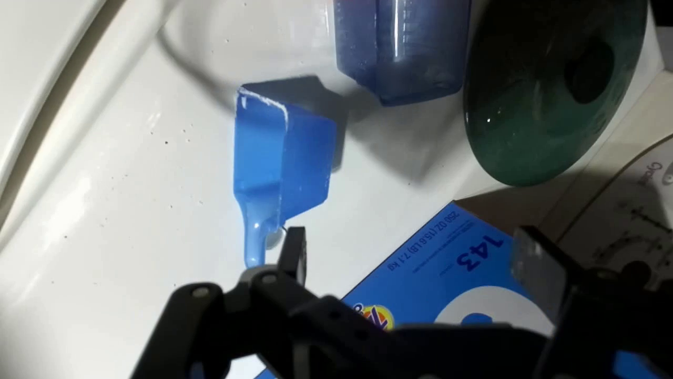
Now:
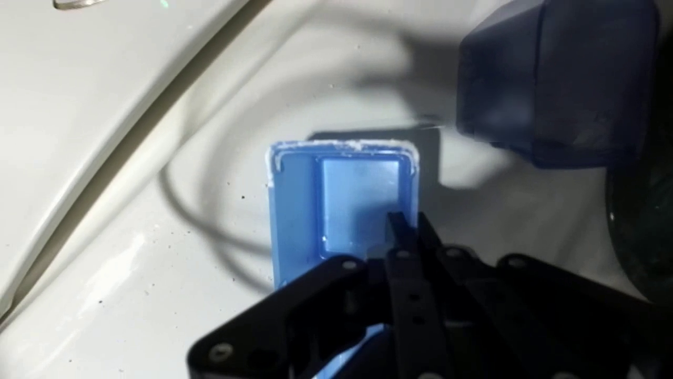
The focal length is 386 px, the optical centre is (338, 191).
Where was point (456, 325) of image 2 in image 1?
on the gripper
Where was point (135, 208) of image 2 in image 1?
[76, 162]
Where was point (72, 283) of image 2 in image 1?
[37, 225]
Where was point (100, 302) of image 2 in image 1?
[65, 237]
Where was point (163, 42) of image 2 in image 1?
[65, 16]
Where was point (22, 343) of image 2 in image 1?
[8, 274]
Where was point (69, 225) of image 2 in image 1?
[17, 179]
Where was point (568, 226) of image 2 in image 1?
[434, 132]
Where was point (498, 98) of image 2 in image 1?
[359, 48]
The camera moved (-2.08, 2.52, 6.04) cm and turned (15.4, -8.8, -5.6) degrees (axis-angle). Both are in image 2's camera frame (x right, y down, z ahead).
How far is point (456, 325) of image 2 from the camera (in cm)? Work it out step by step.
Match in image 1: it moves with the camera, so can't triangulate
Depth ≈ 10.1 cm
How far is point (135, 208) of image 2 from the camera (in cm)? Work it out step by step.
Match in image 1: (76, 162)
Lens distortion: small
Corrected for the turn = (76, 162) rotated by (-15.4, 8.8, 5.6) degrees = (152, 244)
Parallax in y = 244 − 208 = 36 px
Pixels from centre = 244 − 191 = 53 px
Depth = (focal length × move down − pixels from centre × move ahead) ÷ parallax = (386 × 2.52 − 53 × 6.04) ÷ 36 = (972.72 − 320.12) ÷ 36 = 652.6 ÷ 36 = 18.1 cm
